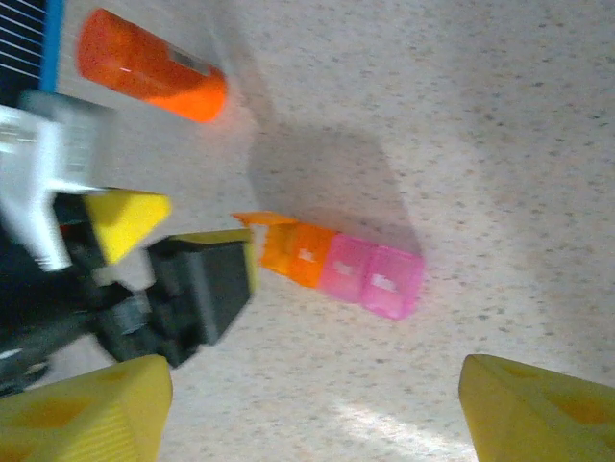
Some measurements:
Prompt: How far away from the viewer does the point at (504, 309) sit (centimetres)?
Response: 20.3 centimetres

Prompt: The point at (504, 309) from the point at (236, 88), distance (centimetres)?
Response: 27.7 centimetres

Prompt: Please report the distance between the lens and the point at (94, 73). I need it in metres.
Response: 0.269 metres

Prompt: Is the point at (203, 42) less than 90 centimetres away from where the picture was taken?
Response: Yes

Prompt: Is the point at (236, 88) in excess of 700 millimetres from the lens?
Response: No

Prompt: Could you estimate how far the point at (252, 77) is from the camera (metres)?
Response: 0.327 metres

